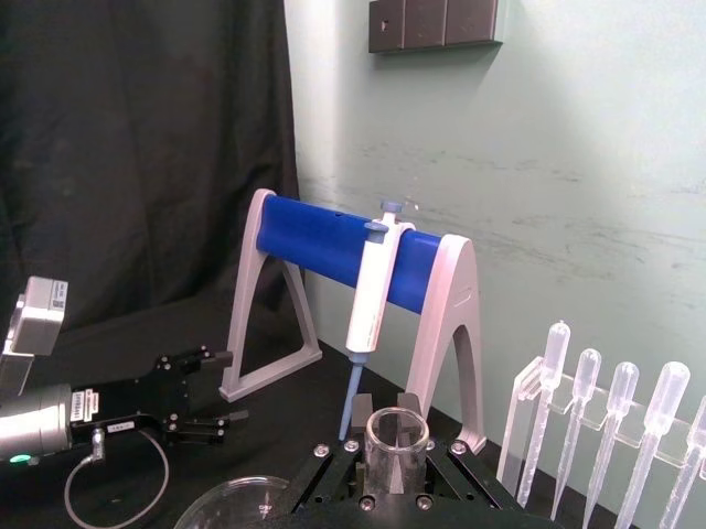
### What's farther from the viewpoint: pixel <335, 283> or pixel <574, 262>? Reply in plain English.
Pixel <335, 283> is farther.

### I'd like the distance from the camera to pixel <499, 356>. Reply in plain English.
84.9 cm.

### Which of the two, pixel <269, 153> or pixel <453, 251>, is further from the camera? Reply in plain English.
I'd go with pixel <269, 153>.

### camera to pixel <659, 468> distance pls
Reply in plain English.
The camera is 65.4 cm from pixel <659, 468>.

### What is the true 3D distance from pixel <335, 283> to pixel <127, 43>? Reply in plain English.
70.0 cm or so.

